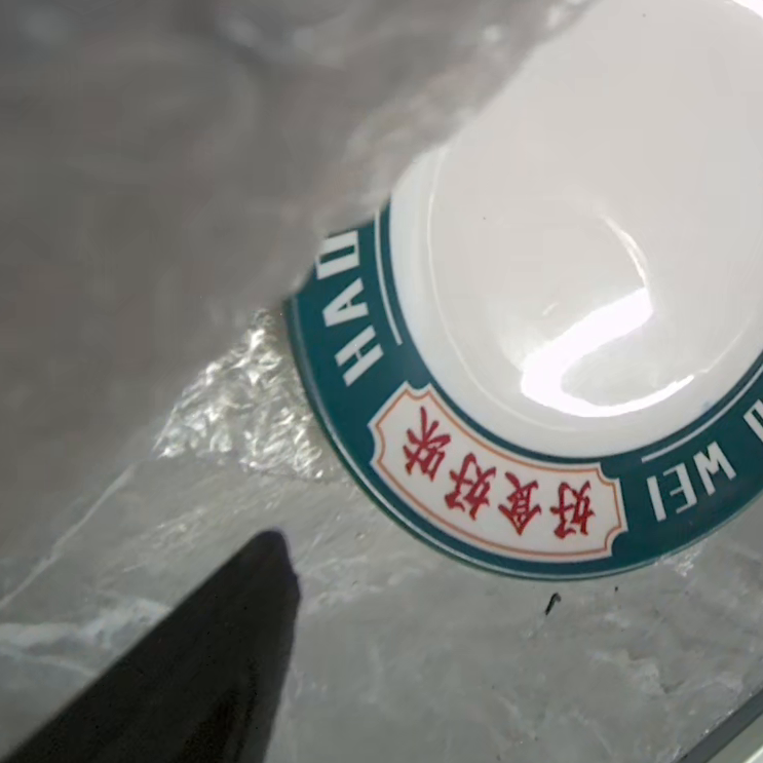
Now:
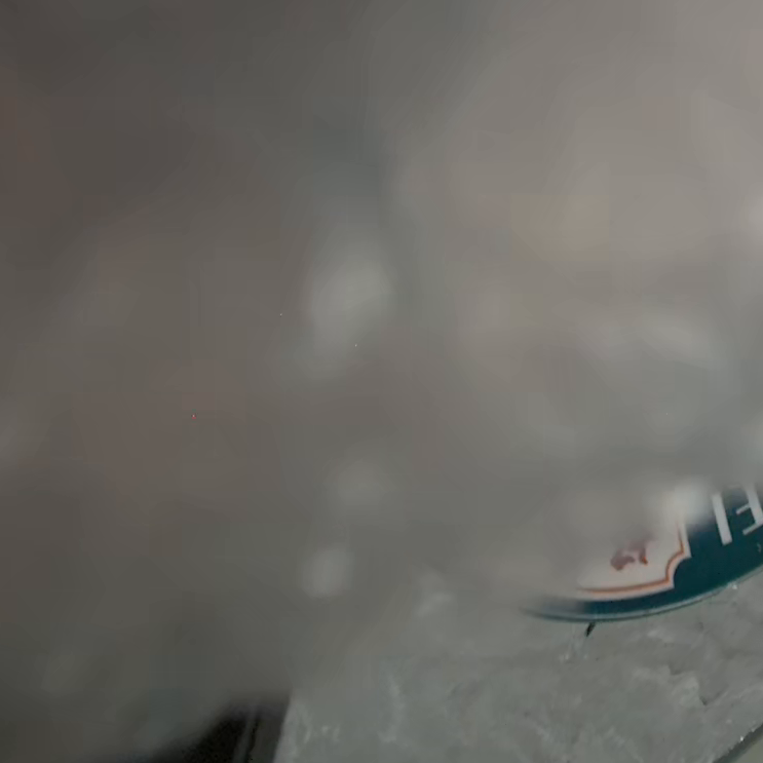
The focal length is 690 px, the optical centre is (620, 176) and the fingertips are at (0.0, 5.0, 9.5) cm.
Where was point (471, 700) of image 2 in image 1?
[443, 670]
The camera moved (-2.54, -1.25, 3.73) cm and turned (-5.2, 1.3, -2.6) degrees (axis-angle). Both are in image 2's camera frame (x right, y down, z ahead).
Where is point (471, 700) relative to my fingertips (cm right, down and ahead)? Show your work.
Same point in image 1: (443, 670)
Lens distortion: small
Without the rotation = (443, 670) rotated by (5.2, -1.3, 2.6) degrees = (417, 575)
Parallax in y = 575 - 700 = -125 px
Pixels from centre = 575 - 176 = 399 px
Depth = (focal length × move down - pixels from centre × move ahead) / parallax = (690 × (-1.25) - 399 × 3.73) / (-125) = (-862.5 - 1488.27) / (-125) = -2350.77 / (-125) = 18.8 cm
Right of the camera ≈ -4.0 cm
Down from the camera ≈ 13.4 cm
Offset = (right, down, depth) - fingertips = (-4.0, 13.4, 18.8) - (0.0, 5.0, 9.5) = (-4.0, 8.4, 9.3) cm
Would closing now pinch that exact spot? no
